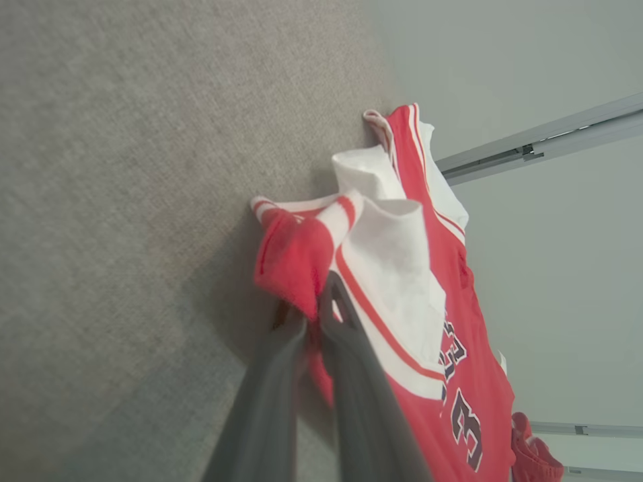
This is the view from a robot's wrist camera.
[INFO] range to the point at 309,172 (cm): 16
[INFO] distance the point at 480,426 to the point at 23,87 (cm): 36
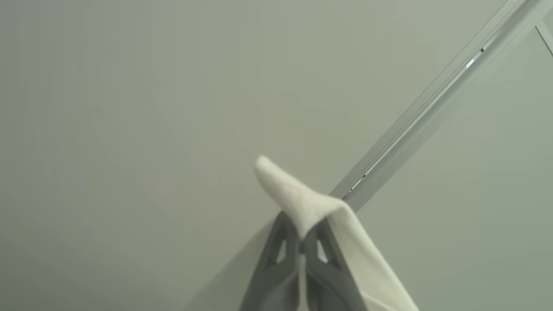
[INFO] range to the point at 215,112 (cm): 55
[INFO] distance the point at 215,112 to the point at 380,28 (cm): 30
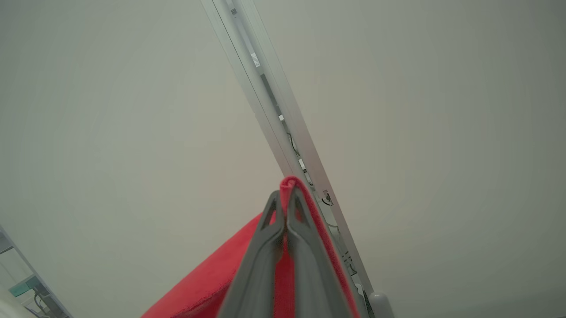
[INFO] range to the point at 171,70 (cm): 38
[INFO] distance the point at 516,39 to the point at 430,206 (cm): 24
